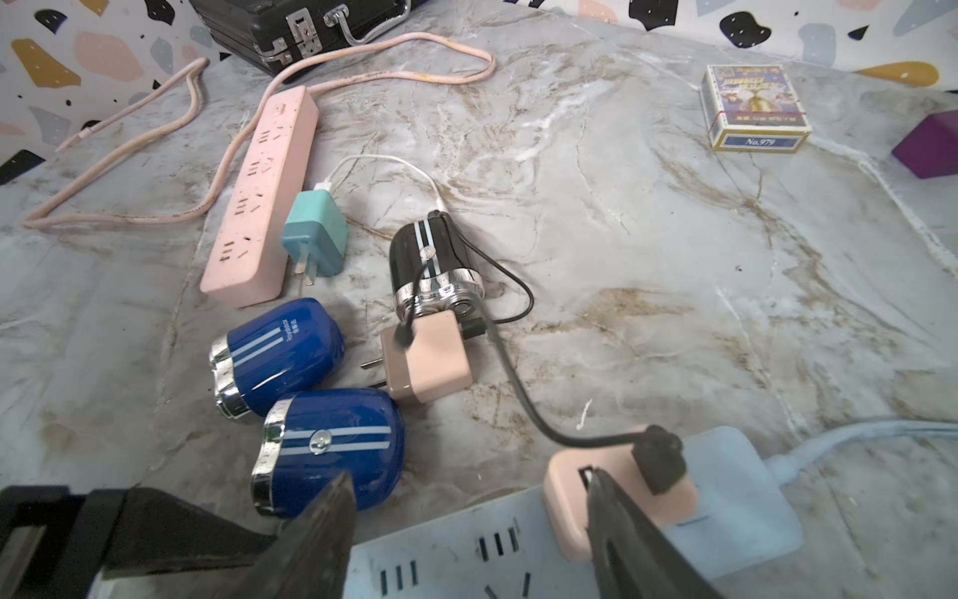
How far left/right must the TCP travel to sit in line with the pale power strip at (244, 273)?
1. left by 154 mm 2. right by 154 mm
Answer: 1. left by 154 mm
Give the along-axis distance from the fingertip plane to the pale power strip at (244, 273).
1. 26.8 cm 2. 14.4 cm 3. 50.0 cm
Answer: 2. 14.4 cm
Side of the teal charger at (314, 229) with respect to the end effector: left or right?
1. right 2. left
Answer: 2. left
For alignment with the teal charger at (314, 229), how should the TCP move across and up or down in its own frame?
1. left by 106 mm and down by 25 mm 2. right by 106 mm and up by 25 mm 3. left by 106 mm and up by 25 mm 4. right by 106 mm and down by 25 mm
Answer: 3. left by 106 mm and up by 25 mm
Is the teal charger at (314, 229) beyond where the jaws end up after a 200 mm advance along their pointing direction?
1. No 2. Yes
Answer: 1. No
